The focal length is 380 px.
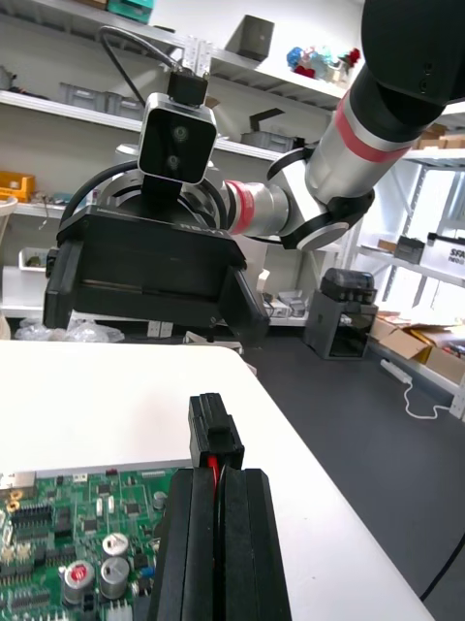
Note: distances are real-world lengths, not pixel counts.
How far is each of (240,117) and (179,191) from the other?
9.250 ft

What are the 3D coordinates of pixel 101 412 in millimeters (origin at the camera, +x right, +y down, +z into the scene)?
(-232, 188, 686)

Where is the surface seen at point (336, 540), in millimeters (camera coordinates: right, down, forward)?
(147, 317, 515)

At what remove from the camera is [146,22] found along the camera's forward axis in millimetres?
2047

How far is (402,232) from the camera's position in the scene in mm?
3499

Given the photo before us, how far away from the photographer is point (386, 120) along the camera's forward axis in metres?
0.31

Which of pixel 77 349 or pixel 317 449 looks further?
pixel 317 449

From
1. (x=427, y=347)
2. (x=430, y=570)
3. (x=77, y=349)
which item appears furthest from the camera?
(x=427, y=347)

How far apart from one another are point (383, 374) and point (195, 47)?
2.65 m

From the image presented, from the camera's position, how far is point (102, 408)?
27.54 inches

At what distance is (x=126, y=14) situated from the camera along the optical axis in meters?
2.01

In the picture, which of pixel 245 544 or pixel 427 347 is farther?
pixel 427 347

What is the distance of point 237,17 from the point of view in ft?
8.13

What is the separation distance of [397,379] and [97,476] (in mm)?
3055

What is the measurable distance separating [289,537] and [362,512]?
1.30m

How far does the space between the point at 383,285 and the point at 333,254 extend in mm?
661

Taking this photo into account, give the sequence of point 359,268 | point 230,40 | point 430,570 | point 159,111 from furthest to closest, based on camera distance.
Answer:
point 359,268 > point 230,40 > point 430,570 > point 159,111

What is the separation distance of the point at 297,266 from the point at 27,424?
10.090 ft

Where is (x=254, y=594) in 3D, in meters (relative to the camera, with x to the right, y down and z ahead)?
(0.005, 0.056, 0.074)

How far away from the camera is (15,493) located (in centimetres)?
30.9

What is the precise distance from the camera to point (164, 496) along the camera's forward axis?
1.091 feet

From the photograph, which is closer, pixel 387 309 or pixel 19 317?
pixel 19 317

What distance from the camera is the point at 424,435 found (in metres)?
2.25
